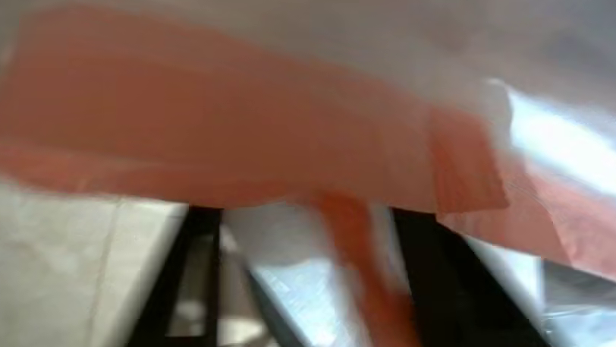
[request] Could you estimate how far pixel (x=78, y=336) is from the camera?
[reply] 562 millimetres
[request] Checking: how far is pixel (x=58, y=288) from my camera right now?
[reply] 530 millimetres
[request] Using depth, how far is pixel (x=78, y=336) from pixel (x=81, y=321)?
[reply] 23 millimetres
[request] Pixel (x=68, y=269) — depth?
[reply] 518 millimetres
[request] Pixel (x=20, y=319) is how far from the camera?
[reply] 544 millimetres
